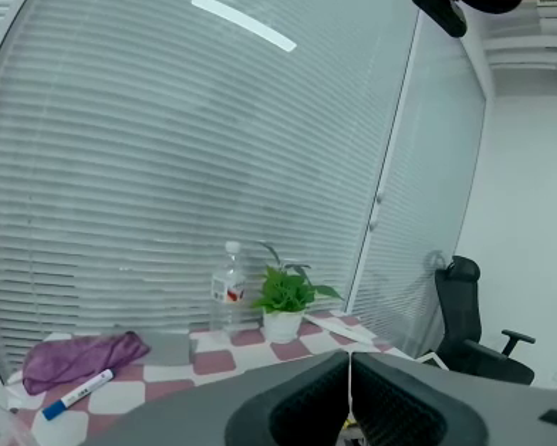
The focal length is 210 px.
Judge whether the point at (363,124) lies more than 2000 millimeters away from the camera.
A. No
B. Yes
A.
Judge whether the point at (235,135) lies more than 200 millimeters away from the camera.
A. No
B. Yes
B.
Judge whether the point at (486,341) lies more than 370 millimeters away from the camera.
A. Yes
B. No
A.
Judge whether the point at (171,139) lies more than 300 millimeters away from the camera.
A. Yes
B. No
A.
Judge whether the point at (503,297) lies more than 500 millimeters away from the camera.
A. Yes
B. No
A.
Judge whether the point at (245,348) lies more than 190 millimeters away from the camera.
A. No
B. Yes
B.
